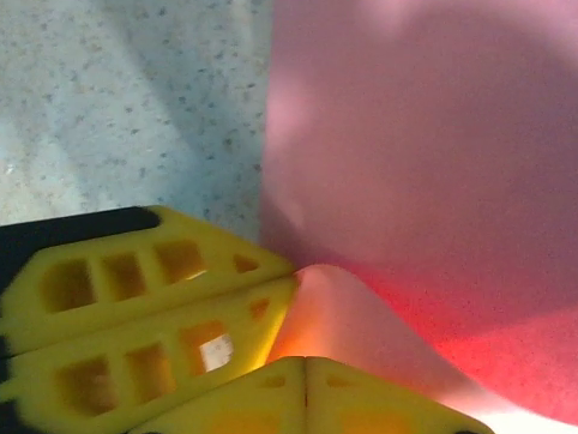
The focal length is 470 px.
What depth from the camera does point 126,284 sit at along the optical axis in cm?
10.6

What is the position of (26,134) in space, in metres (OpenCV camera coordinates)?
(-0.126, -0.039, 0.226)

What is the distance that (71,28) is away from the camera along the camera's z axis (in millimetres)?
177

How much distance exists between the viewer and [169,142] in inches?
5.92

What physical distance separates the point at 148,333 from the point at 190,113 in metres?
0.07

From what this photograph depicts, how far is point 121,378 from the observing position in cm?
8.9

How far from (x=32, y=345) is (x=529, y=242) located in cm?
9.3

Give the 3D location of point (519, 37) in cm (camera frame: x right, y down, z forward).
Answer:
(3.9, -3.1, 7.8)

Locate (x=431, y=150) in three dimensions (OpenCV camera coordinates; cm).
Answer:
(2.8, -1.3, 9.3)

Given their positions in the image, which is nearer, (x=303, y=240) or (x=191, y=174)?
(x=303, y=240)

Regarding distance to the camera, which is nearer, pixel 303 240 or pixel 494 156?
pixel 494 156

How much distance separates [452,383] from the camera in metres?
0.10

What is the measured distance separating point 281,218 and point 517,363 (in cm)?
6.4

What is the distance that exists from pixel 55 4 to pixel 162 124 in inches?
3.12

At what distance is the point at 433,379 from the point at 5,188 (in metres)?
0.25

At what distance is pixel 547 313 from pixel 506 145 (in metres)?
0.03

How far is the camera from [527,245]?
0.277 feet

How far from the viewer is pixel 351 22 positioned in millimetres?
98

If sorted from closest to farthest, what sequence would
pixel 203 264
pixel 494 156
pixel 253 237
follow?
pixel 494 156, pixel 203 264, pixel 253 237

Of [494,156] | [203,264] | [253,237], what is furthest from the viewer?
[253,237]

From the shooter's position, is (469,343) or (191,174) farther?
(191,174)

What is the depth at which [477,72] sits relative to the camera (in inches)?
3.29

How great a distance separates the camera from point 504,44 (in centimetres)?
8.0
